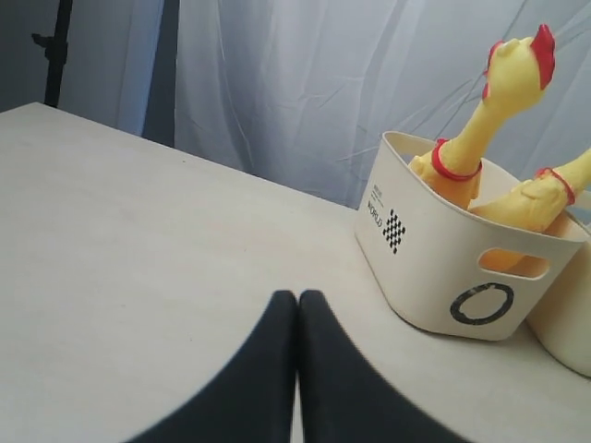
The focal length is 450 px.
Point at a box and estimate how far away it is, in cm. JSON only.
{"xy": [423, 245], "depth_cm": 45.5}
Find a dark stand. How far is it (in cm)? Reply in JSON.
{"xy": [56, 45], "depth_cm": 73.8}
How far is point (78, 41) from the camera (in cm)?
100.0
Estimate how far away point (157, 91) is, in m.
1.040
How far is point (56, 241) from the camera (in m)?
0.429
